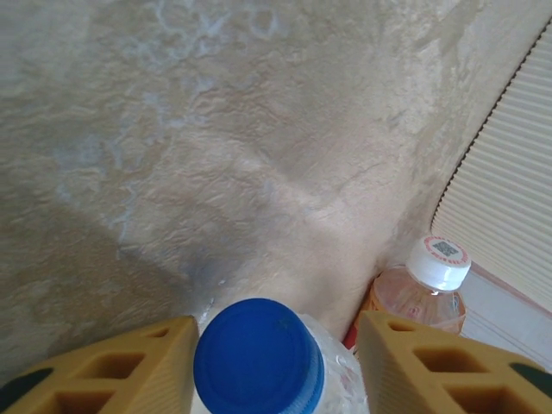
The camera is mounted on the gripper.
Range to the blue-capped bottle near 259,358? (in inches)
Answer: About 3.0 inches from the camera.
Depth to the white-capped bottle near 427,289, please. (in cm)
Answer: I'd estimate 19.1 centimeters.
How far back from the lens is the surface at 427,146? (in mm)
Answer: Roughly 168 millimeters.
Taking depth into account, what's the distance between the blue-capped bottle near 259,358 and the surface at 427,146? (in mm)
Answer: Around 138 millimeters.
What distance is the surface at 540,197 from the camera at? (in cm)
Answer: Approximately 20.0 centimeters.
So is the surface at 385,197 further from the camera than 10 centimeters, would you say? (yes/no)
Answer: Yes.
